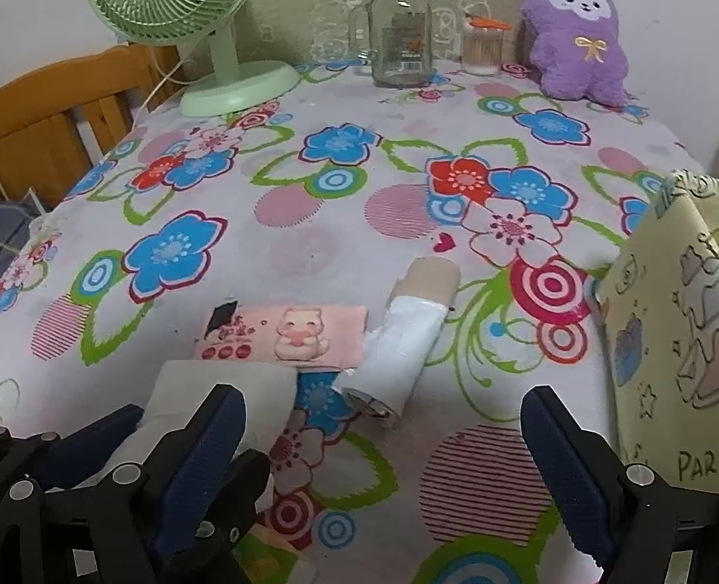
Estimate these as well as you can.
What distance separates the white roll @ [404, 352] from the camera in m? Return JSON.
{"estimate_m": 0.181}

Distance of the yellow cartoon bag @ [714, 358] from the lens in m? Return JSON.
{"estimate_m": 0.085}

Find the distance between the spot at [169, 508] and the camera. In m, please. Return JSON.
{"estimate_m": 0.068}

